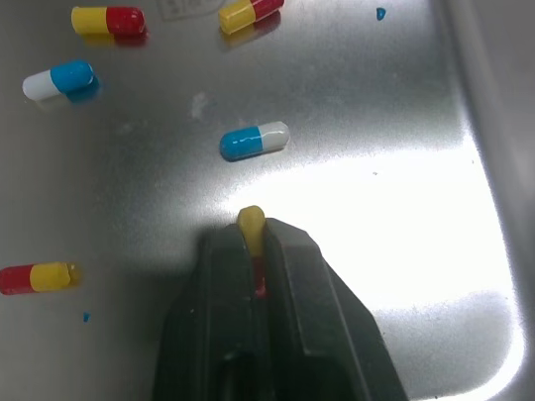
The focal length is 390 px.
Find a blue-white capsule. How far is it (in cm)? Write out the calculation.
Position in the image: (269, 138)
Opposite edges: (219, 148), (288, 133)
Apparent size = sqrt((288 - 219)^2 + (148 - 133)^2) = 71 px
Physical size: about 1.9 cm
Distance = focal length * physical size / apparent size = 390 * 1.9 / 71 = 10.4 cm
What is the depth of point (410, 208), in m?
0.101
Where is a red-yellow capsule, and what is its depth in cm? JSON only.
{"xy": [265, 0], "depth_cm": 11.1}
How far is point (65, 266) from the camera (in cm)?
10.3
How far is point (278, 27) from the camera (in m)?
0.114
